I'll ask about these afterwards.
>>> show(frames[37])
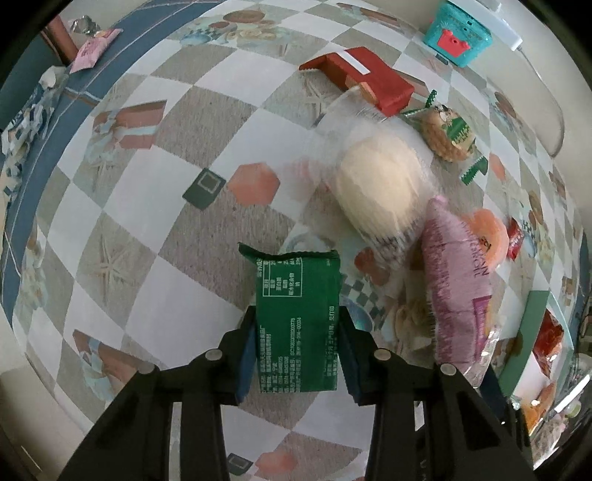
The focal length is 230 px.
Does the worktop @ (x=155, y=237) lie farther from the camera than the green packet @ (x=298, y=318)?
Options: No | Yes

Yes

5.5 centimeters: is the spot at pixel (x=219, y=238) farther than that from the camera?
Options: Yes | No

Yes

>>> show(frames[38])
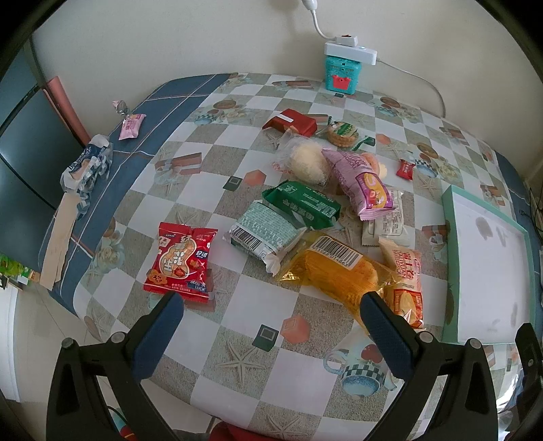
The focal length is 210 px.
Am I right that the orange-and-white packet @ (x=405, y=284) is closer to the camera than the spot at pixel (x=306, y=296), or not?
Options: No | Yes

Yes

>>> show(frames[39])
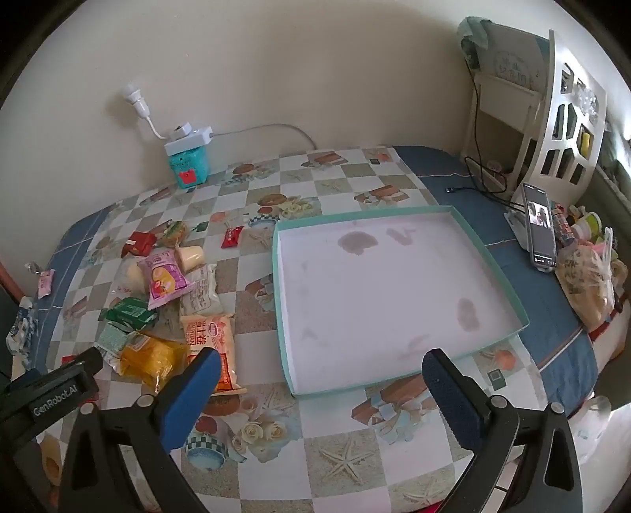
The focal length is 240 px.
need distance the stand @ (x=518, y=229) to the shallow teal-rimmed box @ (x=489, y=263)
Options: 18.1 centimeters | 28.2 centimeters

18.1 centimeters

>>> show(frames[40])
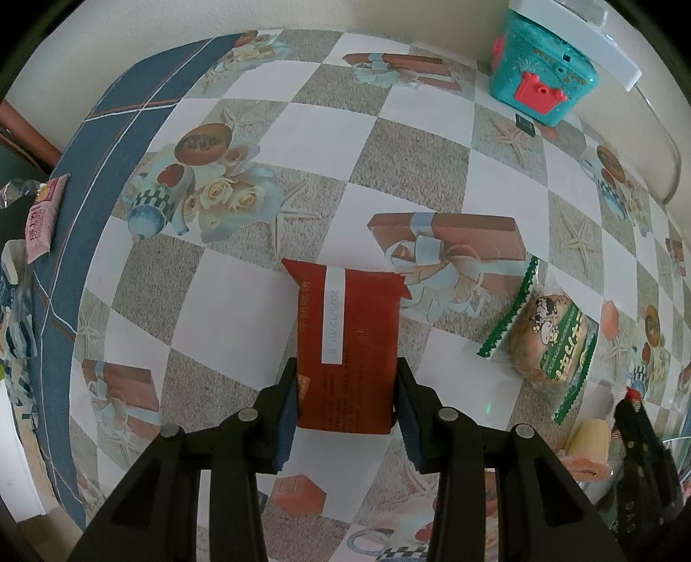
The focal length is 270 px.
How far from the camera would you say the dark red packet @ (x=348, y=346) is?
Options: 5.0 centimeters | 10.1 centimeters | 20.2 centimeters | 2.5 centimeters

10.1 centimeters

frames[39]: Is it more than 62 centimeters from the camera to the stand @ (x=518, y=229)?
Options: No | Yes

No

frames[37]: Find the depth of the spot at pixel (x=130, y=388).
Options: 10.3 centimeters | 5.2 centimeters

5.2 centimeters

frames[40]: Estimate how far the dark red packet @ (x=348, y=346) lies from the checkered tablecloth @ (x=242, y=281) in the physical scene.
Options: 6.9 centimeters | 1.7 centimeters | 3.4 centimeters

6.9 centimeters

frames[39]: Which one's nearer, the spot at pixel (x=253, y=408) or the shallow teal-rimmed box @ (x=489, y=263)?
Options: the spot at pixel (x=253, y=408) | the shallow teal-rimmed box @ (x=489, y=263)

the spot at pixel (x=253, y=408)

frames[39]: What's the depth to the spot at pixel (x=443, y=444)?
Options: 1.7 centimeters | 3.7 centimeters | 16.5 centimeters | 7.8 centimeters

16.5 centimeters

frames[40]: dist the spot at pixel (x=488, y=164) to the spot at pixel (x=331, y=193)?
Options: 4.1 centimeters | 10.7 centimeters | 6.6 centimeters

10.7 centimeters

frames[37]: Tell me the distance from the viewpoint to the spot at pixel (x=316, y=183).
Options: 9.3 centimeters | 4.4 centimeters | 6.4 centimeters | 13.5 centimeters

13.5 centimeters

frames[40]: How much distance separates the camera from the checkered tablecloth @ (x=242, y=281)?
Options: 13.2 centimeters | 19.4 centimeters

13.2 centimeters

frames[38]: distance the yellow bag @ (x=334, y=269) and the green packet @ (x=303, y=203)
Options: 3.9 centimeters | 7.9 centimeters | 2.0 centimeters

7.9 centimeters

